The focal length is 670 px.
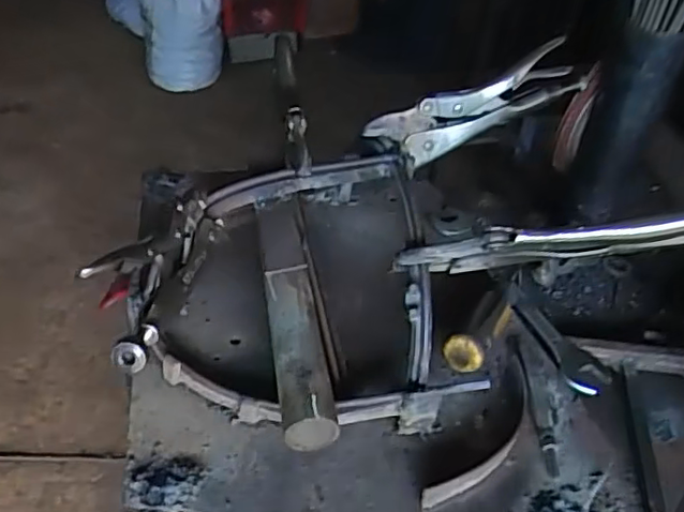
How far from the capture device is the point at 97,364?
1.491 meters

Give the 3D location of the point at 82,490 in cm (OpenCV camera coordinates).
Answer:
(-49.1, 44.3, 126.1)

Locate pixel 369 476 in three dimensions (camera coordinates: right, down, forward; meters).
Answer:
(0.016, 0.133, 0.402)

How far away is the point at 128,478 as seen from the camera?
14.95 inches

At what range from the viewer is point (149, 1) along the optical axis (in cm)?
241.9

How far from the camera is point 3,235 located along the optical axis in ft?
6.098

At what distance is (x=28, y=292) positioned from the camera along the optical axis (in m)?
1.680

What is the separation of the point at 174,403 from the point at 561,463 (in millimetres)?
249

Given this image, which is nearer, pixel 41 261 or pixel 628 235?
pixel 628 235

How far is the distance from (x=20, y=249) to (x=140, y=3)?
1.160 m

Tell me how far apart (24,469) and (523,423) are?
1.162m

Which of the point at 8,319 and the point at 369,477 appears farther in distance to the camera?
the point at 8,319

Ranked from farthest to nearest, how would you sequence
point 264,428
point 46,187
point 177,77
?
1. point 177,77
2. point 46,187
3. point 264,428

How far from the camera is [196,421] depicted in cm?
42.4

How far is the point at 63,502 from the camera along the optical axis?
124.0 centimetres

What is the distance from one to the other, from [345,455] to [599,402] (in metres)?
0.191

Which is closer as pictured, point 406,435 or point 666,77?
point 406,435

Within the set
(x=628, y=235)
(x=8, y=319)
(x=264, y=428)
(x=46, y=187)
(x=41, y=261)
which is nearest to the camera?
(x=628, y=235)

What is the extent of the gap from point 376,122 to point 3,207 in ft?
5.668

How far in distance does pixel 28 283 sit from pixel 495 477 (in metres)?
1.592

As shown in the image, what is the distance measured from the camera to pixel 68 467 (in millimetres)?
1294

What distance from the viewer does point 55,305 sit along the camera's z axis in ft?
5.303

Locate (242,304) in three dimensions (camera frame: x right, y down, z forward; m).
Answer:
(-0.075, 0.037, 0.504)
